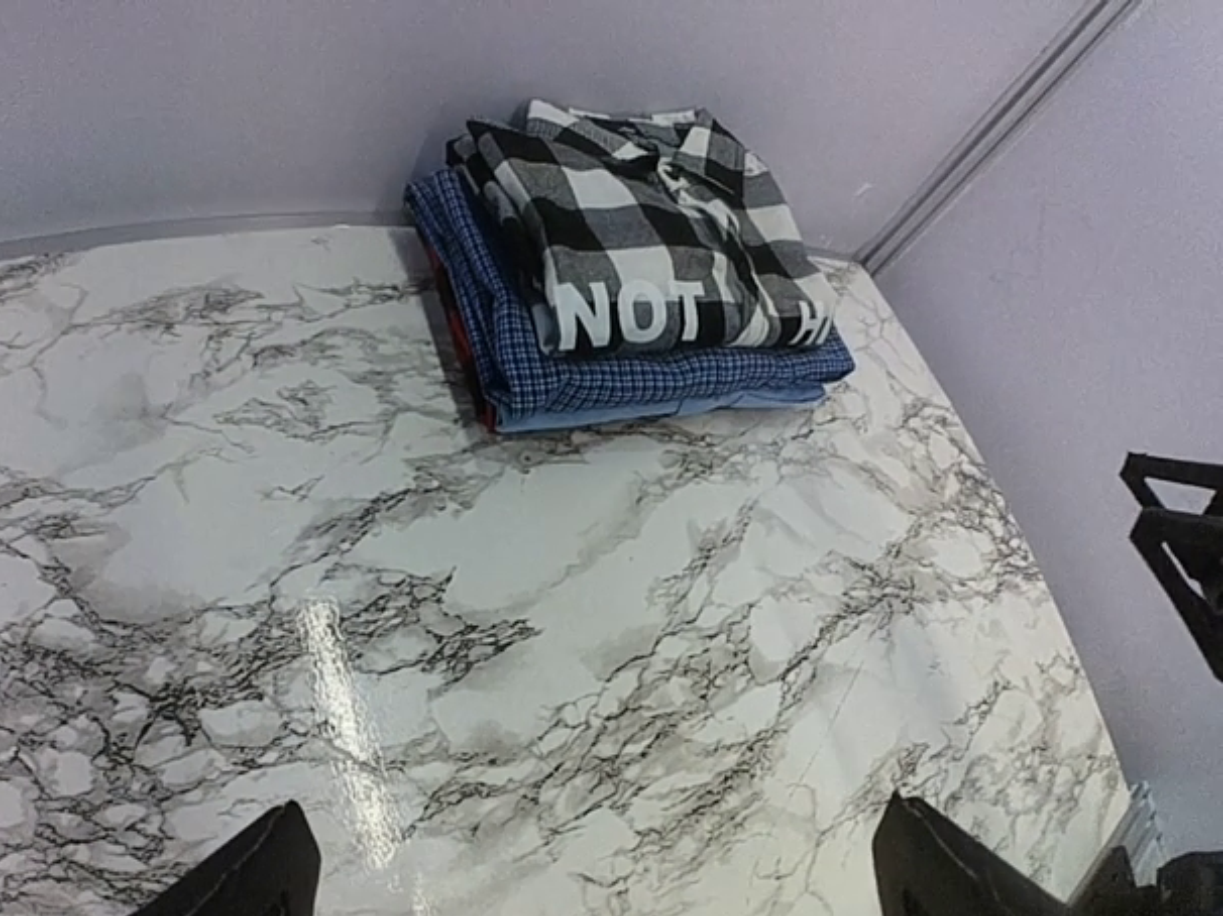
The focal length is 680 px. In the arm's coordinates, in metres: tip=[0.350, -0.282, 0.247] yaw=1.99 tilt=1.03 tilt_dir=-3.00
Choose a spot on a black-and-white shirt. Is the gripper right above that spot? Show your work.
Black-and-white shirt: pixel (660, 233)
Where the gripper would land: (392, 853)
Gap right in the picture: about 0.097 m
Gap up in the picture: about 0.329 m
Picture right, in the arm's axes = (cos(yaw), sin(yaw)) = (cos(1.99), sin(1.99)) = (-0.407, 0.913)
Picture up, in the arm's axes = (-sin(yaw), cos(yaw)) = (-0.913, -0.407)
Move = gap right * picture right + gap up * picture up = 0.097 * (-0.407, 0.913) + 0.329 * (-0.913, -0.407) = (-0.340, -0.045) m
New position = tip + move = (0.350, -0.282) + (-0.340, -0.045) = (0.010, -0.327) m
Distance to move = sqrt((-0.340)^2 + (-0.045)^2) = 0.343 m
Lined up (within 0.02 m)? 0.343 >= 0.02, so no
